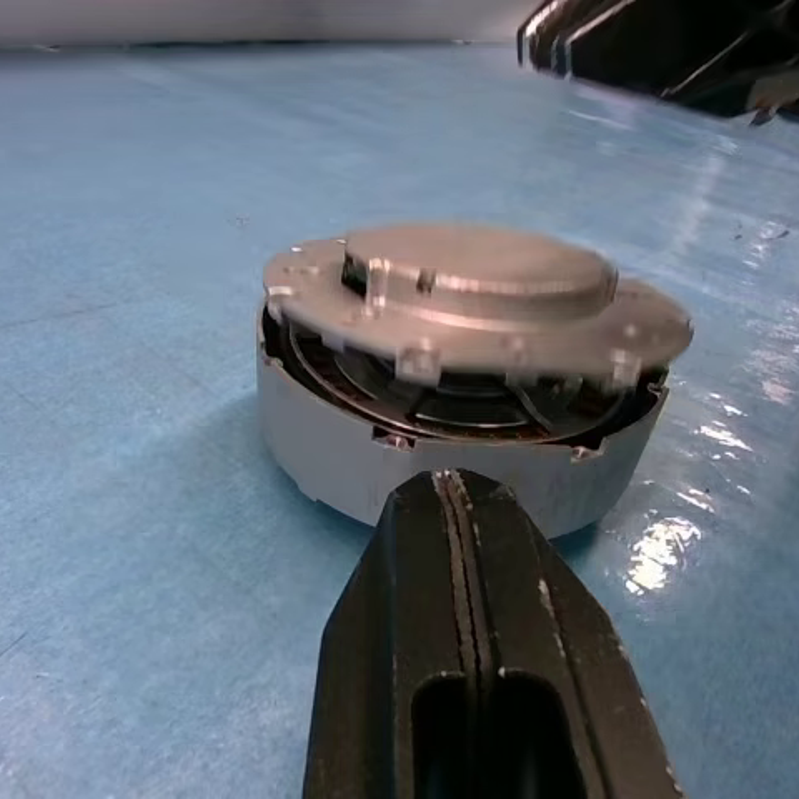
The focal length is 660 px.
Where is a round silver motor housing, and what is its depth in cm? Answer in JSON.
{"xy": [495, 353], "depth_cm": 10.9}
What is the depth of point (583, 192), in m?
0.376
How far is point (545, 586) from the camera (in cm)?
7.0
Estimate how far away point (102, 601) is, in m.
0.122
